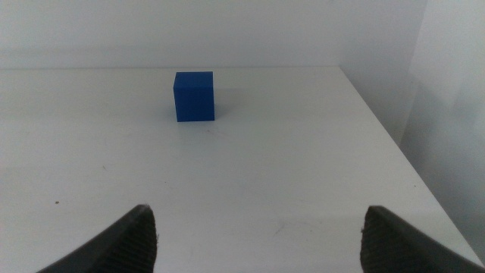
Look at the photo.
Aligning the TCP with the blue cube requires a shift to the left.
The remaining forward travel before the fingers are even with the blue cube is 13.7 inches.
